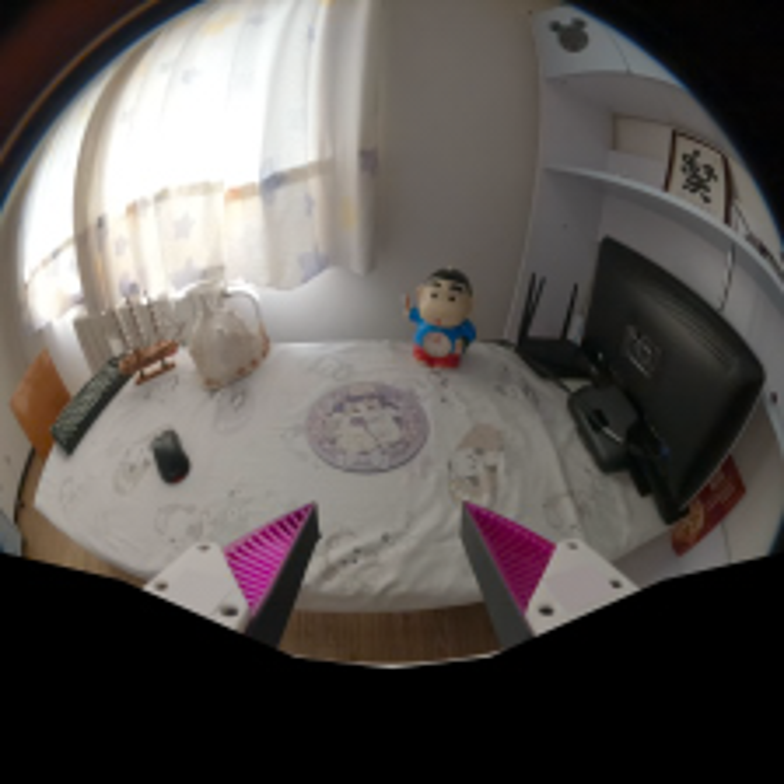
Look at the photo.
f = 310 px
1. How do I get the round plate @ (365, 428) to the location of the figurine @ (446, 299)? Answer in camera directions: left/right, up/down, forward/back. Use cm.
right by 15.6 cm, up by 25.2 cm and forward by 3.3 cm
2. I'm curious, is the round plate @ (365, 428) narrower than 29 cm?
yes
